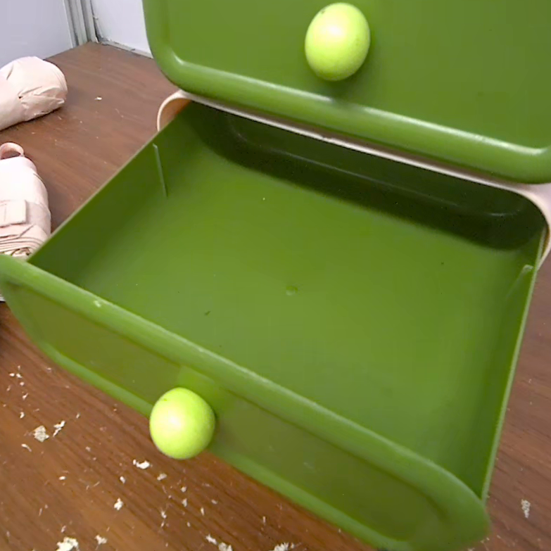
[request] The drawer seen at (x=526, y=19) — depth?
1. 14.4 centimetres 2. 6.7 centimetres 3. 3.1 centimetres 4. 31.4 centimetres
[reply] 1.
[request] How wide is the round green knob seen at (x=338, y=31), so I know how far to open the claw?
1. 1.1 centimetres 2. 2.3 centimetres
[reply] 2.
